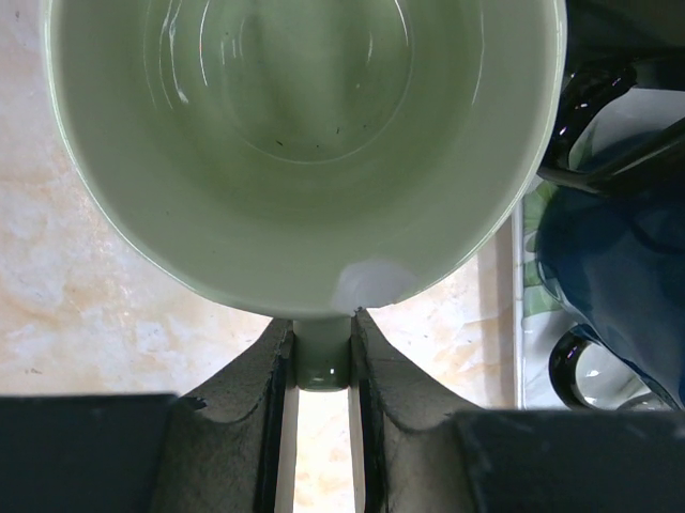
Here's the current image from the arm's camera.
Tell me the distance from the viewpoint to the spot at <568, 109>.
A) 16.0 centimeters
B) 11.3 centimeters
A
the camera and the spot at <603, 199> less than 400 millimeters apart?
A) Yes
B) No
A
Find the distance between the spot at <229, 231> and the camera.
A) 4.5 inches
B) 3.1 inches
A
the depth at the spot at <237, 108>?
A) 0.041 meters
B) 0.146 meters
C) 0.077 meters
B
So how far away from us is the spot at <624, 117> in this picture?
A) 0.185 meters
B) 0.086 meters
A
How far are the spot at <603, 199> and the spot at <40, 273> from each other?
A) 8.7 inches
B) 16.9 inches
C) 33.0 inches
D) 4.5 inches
A
